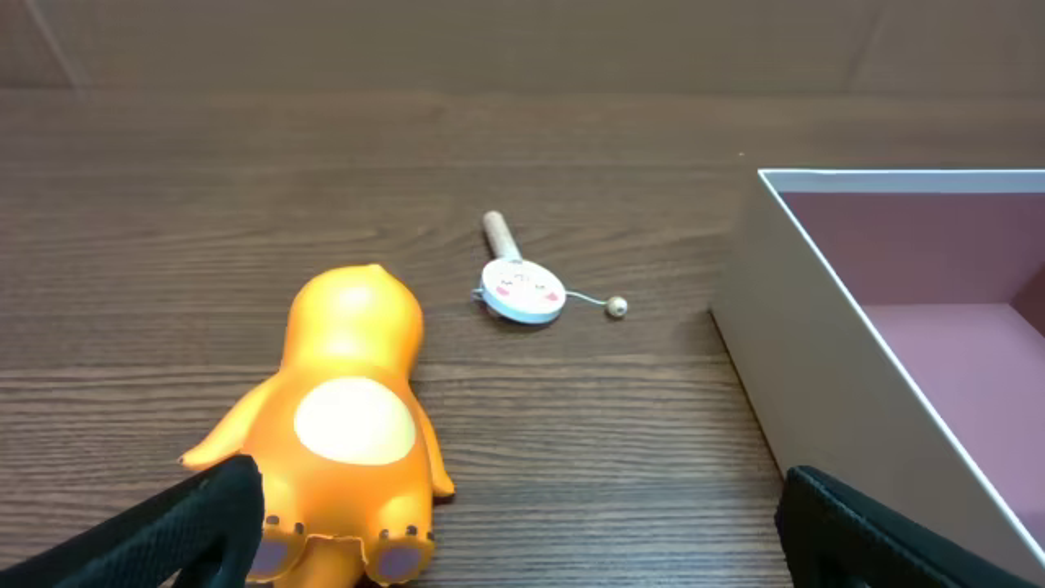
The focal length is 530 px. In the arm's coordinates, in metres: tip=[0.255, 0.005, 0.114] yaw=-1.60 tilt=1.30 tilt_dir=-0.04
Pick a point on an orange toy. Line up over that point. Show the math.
Orange toy: pixel (332, 427)
Spot straight below the gripper: below the image
Gap right in the image ≈ -0.057 m
Gap up in the image ≈ 0.047 m
Image right, in the arm's axes = (cos(yaw), sin(yaw)) = (cos(-1.60), sin(-1.60)) = (-0.029, -1.000)
Image up, in the arm's axes = (-sin(yaw), cos(yaw)) = (1.000, -0.029)
Move = gap right × image right + gap up × image up = -0.057 × (-0.029, -1.000) + 0.047 × (1.000, -0.029) = (0.049, 0.056) m
New position = tip + move = (0.255, 0.005) + (0.049, 0.056) = (0.304, 0.061) m
Length of the move = √(0.049² + 0.056²) = 0.074 m
Lined up before moving (within 0.02 m)? 0.074 ≥ 0.02, so no
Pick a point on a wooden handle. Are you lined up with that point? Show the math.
Wooden handle: pixel (498, 236)
Spot straight below the gripper: below the image
Gap right in the image ≈ -0.013 m
Gap up in the image ≈ 0.233 m
Image right, in the arm's axes = (cos(yaw), sin(yaw)) = (cos(-1.60), sin(-1.60)) = (-0.029, -1.000)
Image up, in the arm's axes = (-sin(yaw), cos(yaw)) = (1.000, -0.029)
Move = gap right × image right + gap up × image up = -0.013 × (-0.029, -1.000) + 0.233 × (1.000, -0.029) = (0.233, 0.006) m
New position = tip + move = (0.255, 0.005) + (0.233, 0.006) = (0.488, 0.011) m
Length of the move = √(0.233² + 0.006²) = 0.233 m
Lined up (within 0.02 m)? 0.233 ≥ 0.02, so no
